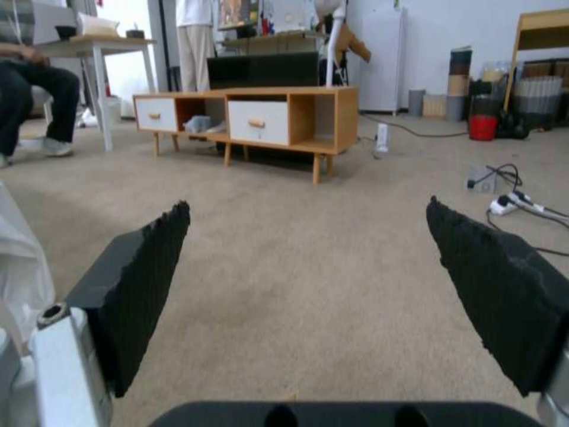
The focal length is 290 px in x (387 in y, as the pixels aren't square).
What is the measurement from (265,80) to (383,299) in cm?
166.0

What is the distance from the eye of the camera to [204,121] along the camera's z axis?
7.068ft

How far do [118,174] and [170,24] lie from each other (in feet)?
8.931

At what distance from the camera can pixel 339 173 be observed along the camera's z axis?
1820 millimetres

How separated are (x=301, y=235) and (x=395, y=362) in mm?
579

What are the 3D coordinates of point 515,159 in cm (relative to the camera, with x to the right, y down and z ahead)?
(157.0, -27.7, 195.0)

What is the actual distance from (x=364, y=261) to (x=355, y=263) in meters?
0.037

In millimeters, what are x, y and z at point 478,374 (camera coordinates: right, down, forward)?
(401, 251, 594)

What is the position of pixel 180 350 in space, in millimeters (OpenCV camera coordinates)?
(-247, 243, 683)

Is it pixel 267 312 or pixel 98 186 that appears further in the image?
pixel 98 186

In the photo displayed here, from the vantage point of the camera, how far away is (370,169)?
187.1cm

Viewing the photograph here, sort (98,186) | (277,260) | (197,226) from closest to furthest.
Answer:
(277,260) < (197,226) < (98,186)

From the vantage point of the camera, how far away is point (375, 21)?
3.863 m

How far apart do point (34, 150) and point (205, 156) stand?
5.810 feet

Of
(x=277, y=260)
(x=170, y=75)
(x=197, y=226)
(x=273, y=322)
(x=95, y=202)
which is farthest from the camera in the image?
(x=170, y=75)

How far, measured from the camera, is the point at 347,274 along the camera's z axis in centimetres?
91.1

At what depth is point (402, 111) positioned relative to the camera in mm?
4175

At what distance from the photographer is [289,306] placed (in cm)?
79.5

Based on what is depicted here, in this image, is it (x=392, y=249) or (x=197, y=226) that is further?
(x=197, y=226)

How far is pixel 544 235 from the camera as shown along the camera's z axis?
1.056m

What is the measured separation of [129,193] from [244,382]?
1.354 meters

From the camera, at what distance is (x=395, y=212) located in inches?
50.67

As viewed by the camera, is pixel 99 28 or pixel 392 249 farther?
pixel 99 28
